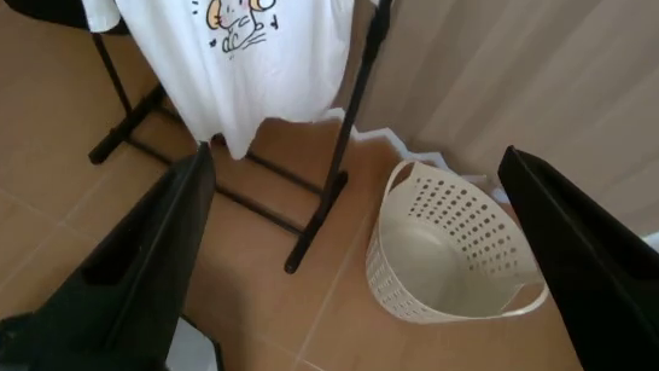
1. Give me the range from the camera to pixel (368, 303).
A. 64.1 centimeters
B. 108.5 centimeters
B
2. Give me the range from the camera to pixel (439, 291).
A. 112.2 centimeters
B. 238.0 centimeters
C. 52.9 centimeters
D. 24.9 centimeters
A
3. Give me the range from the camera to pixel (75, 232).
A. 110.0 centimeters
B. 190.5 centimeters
A
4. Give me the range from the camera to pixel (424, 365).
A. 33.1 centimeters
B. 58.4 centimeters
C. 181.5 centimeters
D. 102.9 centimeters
D
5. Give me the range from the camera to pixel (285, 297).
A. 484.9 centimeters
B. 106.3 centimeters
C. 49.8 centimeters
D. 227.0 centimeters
B
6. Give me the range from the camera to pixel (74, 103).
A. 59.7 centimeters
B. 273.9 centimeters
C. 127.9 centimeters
C
